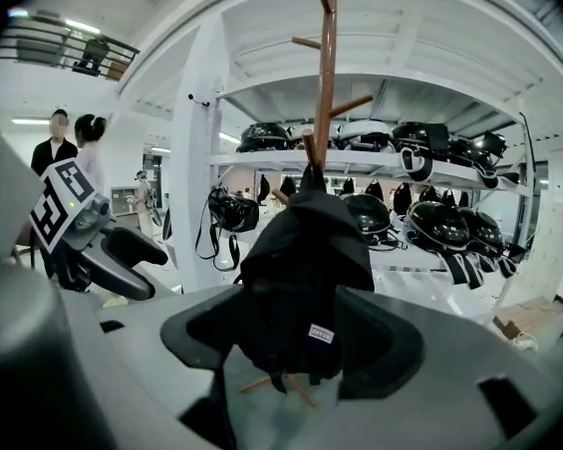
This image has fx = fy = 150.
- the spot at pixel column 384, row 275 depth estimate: 107 cm
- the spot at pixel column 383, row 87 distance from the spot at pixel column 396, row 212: 88 cm
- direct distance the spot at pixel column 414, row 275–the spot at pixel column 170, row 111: 471 cm
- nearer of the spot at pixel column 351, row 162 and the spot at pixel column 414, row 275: The spot at pixel column 351, row 162
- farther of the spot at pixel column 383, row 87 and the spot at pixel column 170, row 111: The spot at pixel column 170, row 111
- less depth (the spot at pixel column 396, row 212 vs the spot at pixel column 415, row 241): The spot at pixel column 415, row 241
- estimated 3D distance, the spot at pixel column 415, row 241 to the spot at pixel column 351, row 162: 58 cm
